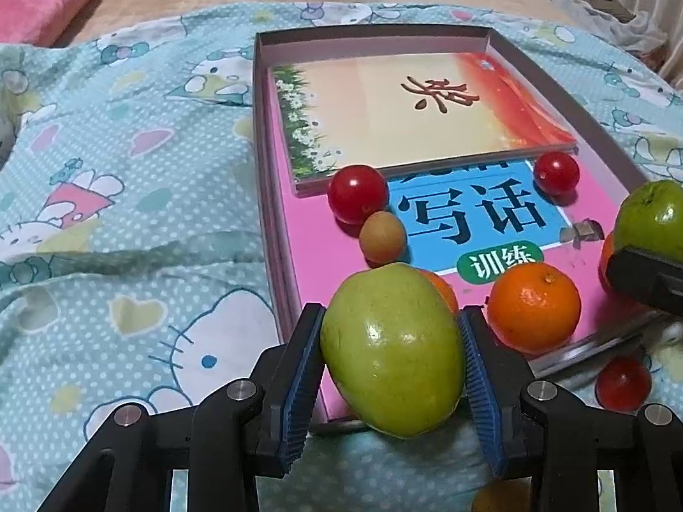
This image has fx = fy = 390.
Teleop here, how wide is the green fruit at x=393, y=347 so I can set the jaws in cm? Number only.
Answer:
3.7
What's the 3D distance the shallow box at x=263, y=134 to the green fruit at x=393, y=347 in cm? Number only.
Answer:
16.9
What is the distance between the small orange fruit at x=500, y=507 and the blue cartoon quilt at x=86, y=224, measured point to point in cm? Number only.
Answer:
24.1
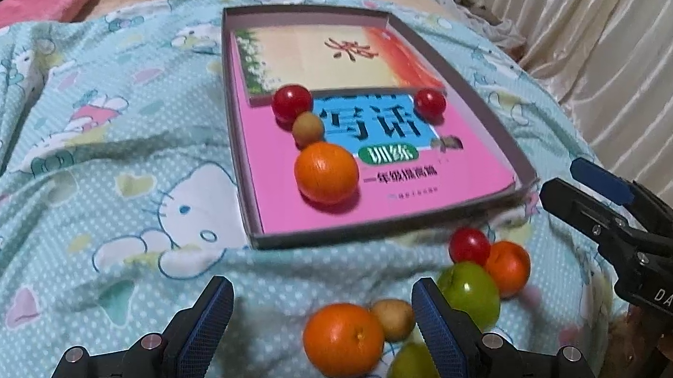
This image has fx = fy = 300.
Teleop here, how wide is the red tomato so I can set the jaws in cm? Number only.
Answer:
3.2
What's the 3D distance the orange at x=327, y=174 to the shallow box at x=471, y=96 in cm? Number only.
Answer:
19.7
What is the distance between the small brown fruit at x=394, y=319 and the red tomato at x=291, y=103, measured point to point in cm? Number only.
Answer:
15.7
